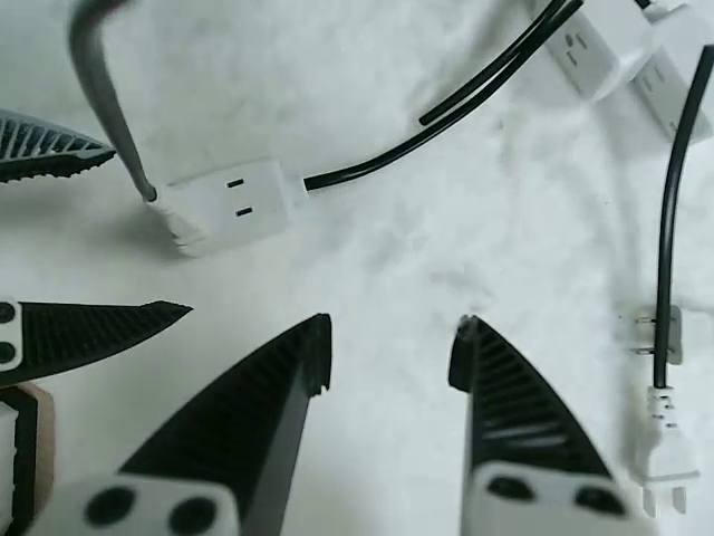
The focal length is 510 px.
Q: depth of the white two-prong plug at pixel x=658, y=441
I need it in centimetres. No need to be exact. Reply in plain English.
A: Around 19 cm.
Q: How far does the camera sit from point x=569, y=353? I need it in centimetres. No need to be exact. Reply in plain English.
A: About 21 cm.
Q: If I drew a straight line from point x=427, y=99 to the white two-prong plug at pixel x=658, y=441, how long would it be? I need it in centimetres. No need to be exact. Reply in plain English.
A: Straight line: 16 cm.
